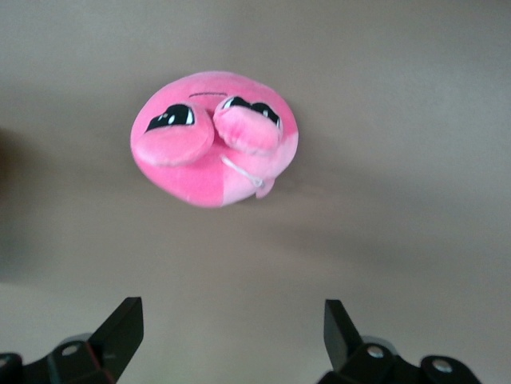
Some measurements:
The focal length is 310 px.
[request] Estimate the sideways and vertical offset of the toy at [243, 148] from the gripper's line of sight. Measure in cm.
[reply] right: 0.1 centimeters; up: 8.5 centimeters
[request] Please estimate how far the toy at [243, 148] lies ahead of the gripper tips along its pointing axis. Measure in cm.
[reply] 7.8 centimeters
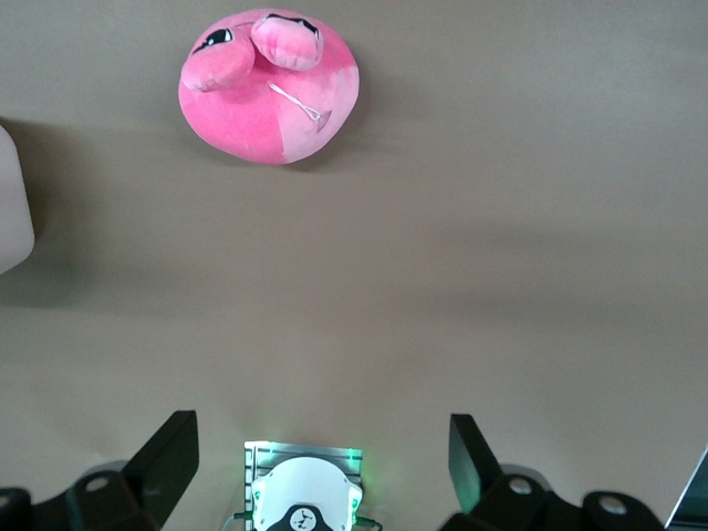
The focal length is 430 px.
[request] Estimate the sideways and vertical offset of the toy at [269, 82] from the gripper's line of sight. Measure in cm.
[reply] left: 6.3 centimeters; up: 19.4 centimeters
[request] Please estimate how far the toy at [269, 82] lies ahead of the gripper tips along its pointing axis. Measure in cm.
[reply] 22.9 centimeters
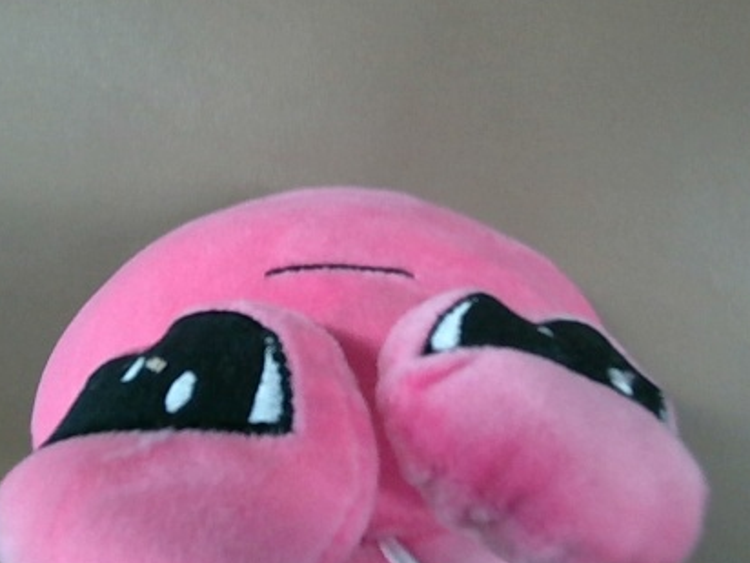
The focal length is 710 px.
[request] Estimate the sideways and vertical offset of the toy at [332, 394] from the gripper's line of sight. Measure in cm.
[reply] right: 0.5 centimeters; up: 4.6 centimeters
